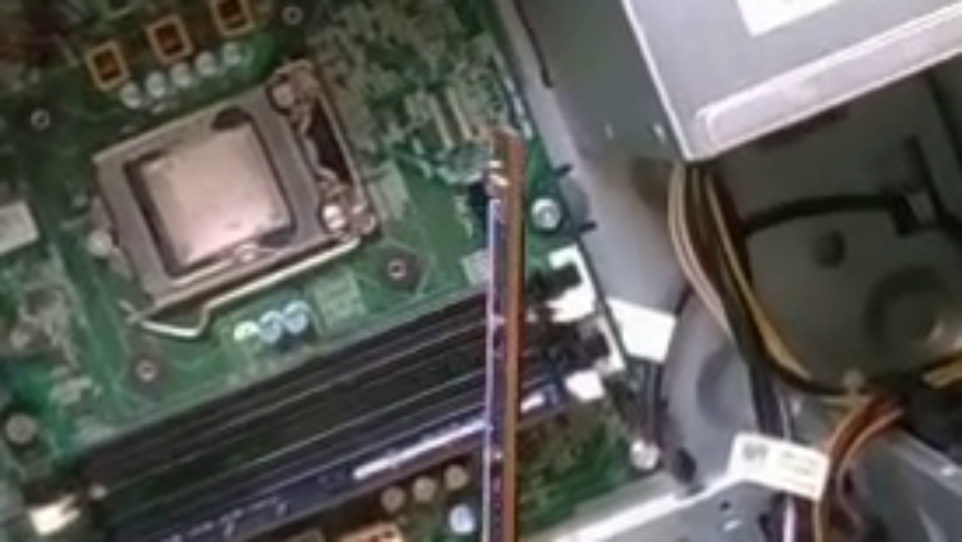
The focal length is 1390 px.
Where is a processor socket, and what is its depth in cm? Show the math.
Location: (236, 194)
Endpoints: (121, 238), (344, 146)
Size in the image = √((344 - 121)² + (238 - 146)²) = 241 px
True size ≈ 6.6 cm
Distance from the camera = focal length · true size / size in the image = 1390 · 6.6 / 241 = 38.1 cm
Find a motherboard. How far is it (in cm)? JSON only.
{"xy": [43, 187], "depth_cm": 38.1}
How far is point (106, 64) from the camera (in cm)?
37.5
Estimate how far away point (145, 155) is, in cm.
37.4
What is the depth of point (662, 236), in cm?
38.9
